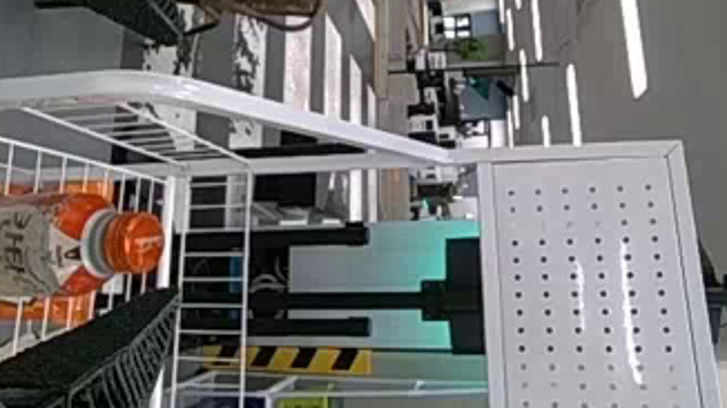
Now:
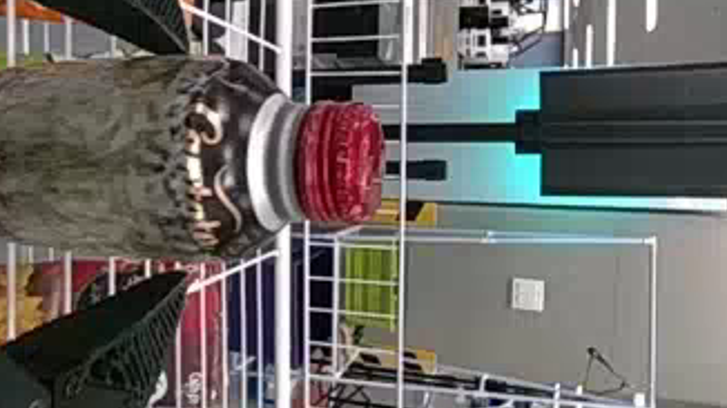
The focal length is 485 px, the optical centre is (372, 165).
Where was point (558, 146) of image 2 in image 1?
[462, 312]
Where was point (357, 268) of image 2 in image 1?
out of view
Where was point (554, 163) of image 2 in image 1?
[462, 327]
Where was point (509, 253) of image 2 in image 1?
[441, 403]
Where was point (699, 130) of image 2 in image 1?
hidden
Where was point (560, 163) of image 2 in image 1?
[468, 327]
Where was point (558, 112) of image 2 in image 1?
[460, 282]
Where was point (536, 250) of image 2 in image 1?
[467, 397]
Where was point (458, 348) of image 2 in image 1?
out of view
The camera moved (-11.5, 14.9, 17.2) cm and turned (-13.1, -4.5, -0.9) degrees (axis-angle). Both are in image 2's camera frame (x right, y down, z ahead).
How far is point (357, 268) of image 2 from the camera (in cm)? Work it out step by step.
Match in image 1: out of view, so can't triangulate
Estimated depth ≈ 175.8 cm
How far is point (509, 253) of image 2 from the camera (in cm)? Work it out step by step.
Match in image 1: (441, 403)
Lens distortion: small
Corrected for the turn = (441, 403) rotated by (13.1, 4.5, 0.9) degrees = (471, 281)
Shift in x = 471 - 509 = -38 px
Pixels from centre = 471 - 372 = 99 px
Depth = (focal length * move right - pixels from centre * move ahead) / shift = (485 * (-11.5) - 99 * 17.2) / (-38) = (-5577.5 - 1702.8) / (-38) = -7280.3 / (-38) = 191.6 cm
